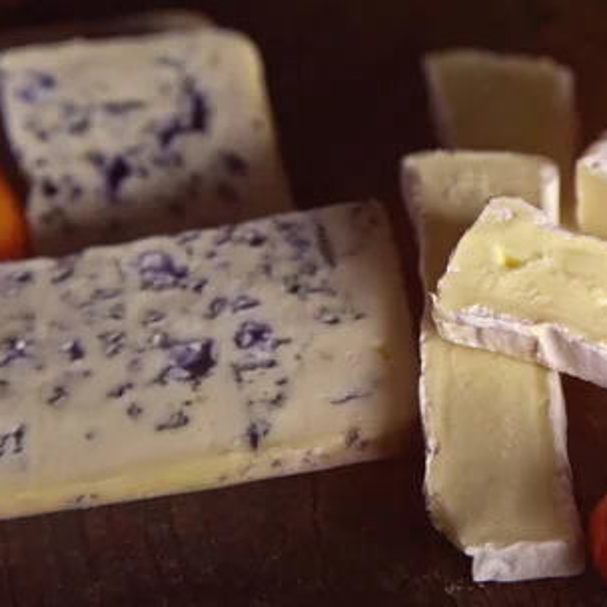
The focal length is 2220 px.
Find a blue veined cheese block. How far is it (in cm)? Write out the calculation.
Location: (140, 136)
Opposite edges: (4, 128), (272, 136)
Size in pixels = √((272 - 4)² + (136 - 128)²) = 268 px
Physical size ≈ 4.3 cm
Distance from the camera = focal length · physical size / size in pixels = 2220 · 4.3 / 268 = 35.6 cm
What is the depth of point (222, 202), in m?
0.357
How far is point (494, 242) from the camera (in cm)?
32.3
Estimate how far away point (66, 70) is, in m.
0.359
